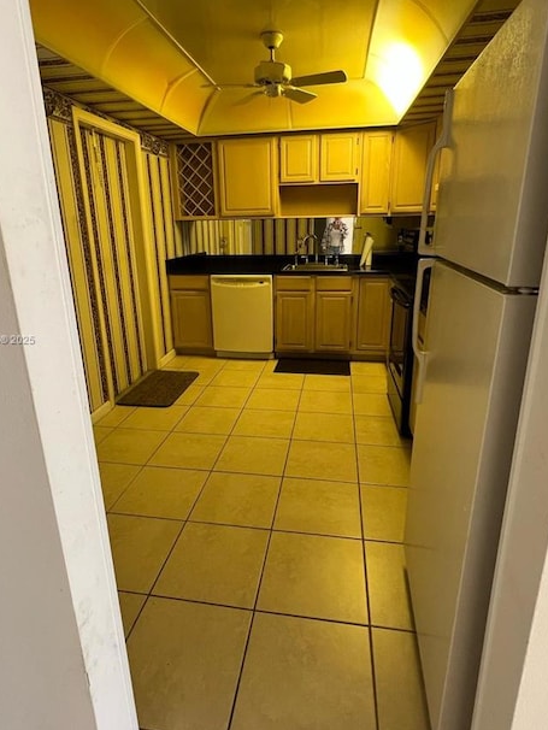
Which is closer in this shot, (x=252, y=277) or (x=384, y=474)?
(x=384, y=474)

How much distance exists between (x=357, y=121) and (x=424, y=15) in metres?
1.50

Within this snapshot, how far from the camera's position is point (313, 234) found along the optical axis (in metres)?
4.34

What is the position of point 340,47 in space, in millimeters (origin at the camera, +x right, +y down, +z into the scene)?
(469, -2267, 2879)

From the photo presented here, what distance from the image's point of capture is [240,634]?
1524mm

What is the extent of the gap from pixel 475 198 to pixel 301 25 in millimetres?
2381

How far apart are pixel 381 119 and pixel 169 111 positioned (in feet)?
6.09

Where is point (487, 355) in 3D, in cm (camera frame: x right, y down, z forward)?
(42, -2, 84)

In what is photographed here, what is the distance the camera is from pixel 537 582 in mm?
678

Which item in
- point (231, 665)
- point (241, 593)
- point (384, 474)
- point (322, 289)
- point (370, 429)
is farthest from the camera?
point (322, 289)

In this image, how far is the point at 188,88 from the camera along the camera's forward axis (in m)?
3.44

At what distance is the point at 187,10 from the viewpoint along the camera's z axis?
2.29 meters

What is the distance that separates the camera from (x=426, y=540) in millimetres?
1325

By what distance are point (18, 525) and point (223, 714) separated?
3.05ft

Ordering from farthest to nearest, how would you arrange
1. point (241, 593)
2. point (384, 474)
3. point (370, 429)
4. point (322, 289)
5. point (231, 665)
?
point (322, 289), point (370, 429), point (384, 474), point (241, 593), point (231, 665)

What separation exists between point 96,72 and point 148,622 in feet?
9.20

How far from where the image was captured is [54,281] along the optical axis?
721mm

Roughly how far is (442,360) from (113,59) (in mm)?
2732

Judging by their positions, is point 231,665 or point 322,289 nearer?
point 231,665

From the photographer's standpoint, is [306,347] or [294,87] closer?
[294,87]

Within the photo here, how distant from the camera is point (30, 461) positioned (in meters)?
0.74

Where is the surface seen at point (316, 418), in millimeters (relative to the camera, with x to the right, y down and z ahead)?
(299, 373, 3078)

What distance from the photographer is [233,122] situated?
389cm
